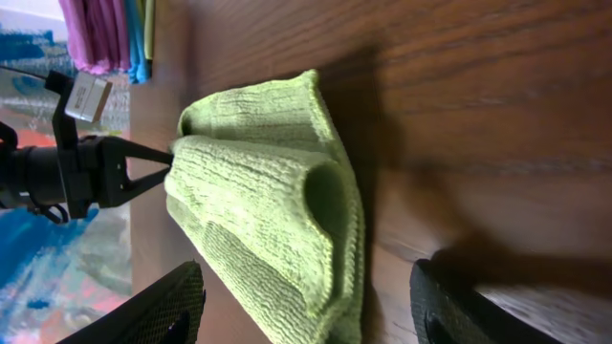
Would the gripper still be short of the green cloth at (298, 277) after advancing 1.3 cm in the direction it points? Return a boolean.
true
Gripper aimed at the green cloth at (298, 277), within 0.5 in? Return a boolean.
false
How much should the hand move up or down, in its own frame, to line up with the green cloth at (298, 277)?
down: 2.3 cm
